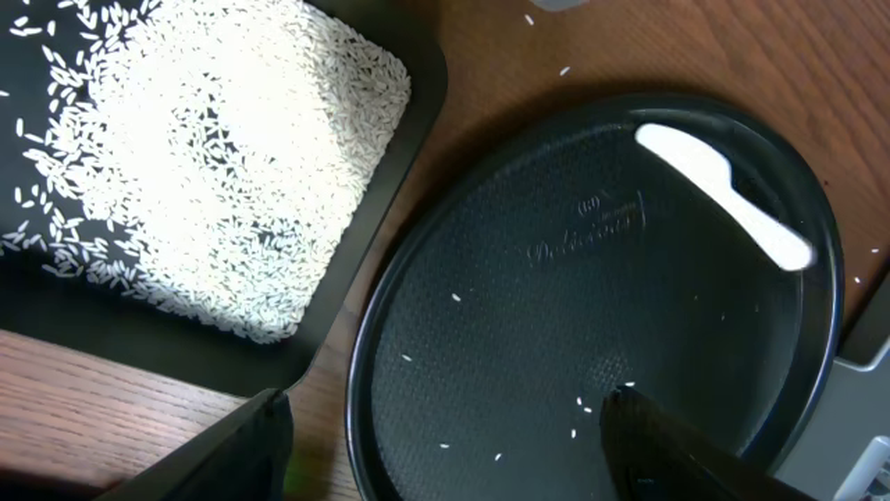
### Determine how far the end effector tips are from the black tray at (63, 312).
approximately 20.2cm

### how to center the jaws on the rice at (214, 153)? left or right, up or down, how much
left by 11.0cm and up by 2.0cm

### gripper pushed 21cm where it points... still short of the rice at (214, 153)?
no

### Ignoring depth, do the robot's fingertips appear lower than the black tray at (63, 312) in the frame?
yes

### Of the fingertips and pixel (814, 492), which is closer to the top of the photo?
the fingertips

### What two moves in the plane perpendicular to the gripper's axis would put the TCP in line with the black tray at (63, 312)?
left by 17.3cm and down by 4.1cm

